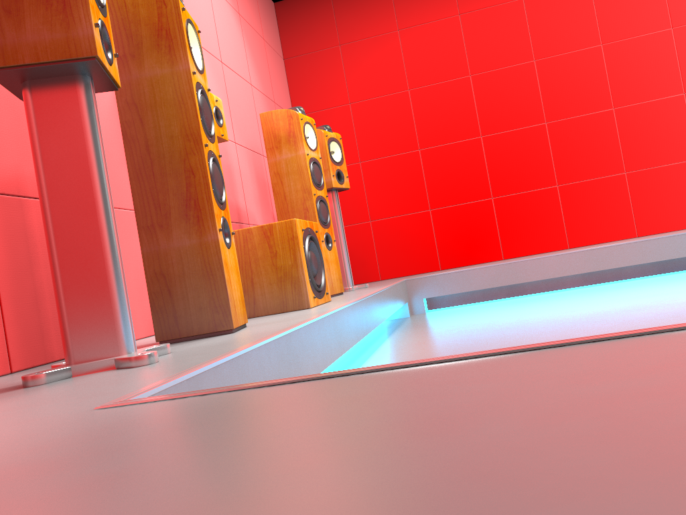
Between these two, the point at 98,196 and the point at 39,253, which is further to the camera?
the point at 39,253

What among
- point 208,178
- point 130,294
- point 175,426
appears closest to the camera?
point 175,426

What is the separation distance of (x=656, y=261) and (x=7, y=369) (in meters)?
3.61

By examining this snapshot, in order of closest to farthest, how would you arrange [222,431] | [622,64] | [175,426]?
[222,431], [175,426], [622,64]

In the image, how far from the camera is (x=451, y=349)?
232 centimetres

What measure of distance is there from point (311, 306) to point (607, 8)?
12.2 feet

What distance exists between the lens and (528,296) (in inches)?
156

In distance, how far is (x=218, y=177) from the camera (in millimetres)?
1797

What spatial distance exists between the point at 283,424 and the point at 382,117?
462cm

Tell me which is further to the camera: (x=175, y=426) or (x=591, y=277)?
(x=591, y=277)

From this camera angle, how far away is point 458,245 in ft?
15.7

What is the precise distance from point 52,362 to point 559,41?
4.30 m

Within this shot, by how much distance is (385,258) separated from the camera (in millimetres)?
4917

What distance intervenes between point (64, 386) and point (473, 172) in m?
4.11

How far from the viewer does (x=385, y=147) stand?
4909 millimetres

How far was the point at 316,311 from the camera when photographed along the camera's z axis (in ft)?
6.78

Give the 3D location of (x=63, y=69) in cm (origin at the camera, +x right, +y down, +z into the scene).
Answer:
(-59, -39, 125)

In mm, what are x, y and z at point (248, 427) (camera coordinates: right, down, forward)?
(-81, 144, 505)

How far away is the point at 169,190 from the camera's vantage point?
1.71 metres

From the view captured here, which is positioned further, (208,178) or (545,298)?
(545,298)

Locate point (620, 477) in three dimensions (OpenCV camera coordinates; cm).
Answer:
(13, 10, 28)

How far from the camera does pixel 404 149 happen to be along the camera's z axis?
487cm

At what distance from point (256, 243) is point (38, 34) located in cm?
126
